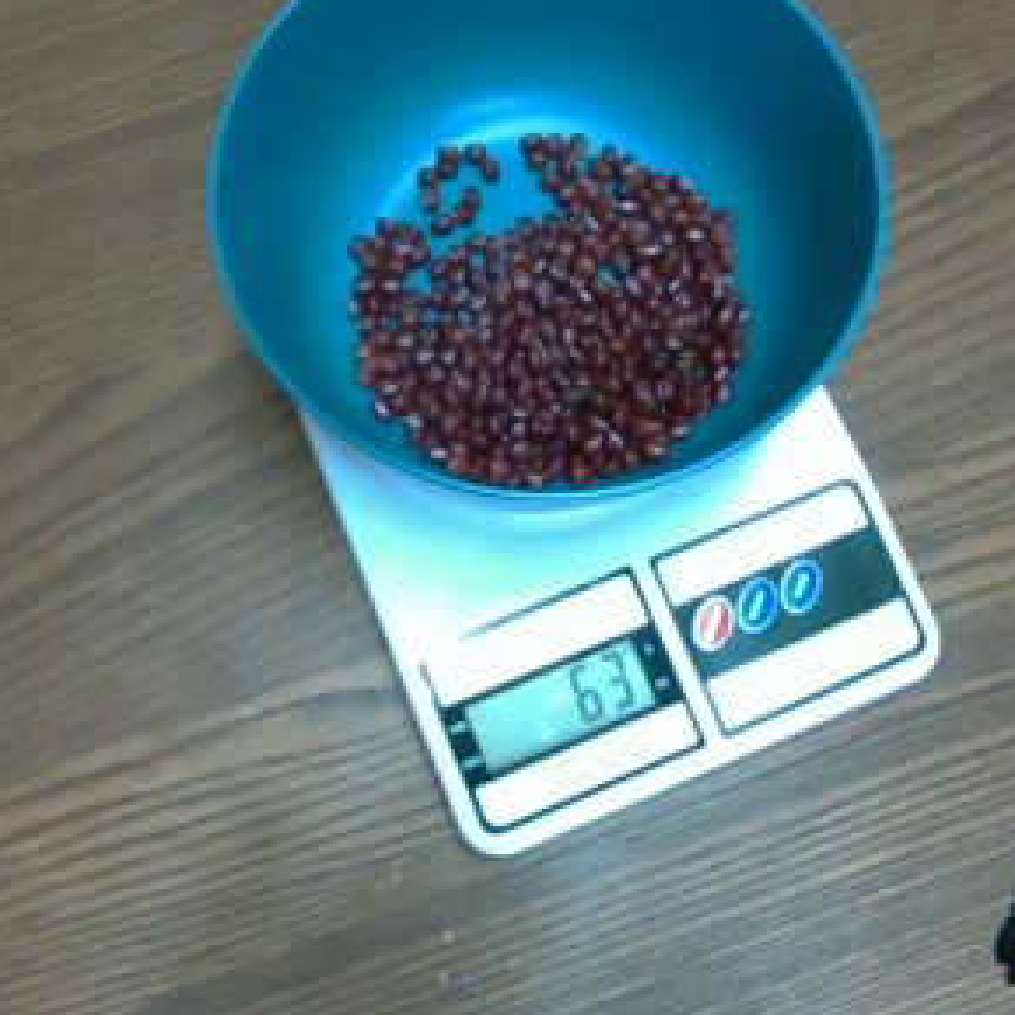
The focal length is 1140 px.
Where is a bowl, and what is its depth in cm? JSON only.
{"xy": [313, 169], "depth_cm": 32.2}
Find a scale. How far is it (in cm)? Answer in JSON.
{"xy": [771, 677], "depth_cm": 33.2}
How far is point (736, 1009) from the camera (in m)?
0.32
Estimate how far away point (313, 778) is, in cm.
33.9
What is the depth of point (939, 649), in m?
0.35
